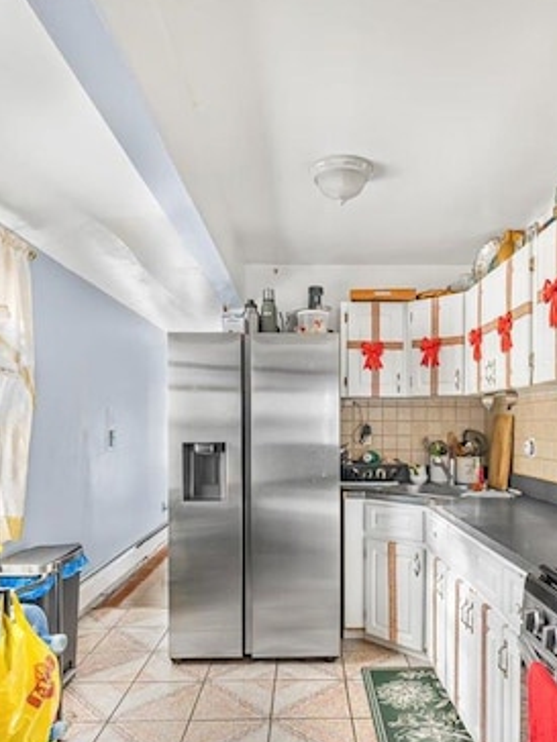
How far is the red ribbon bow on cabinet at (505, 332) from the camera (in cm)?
280.1
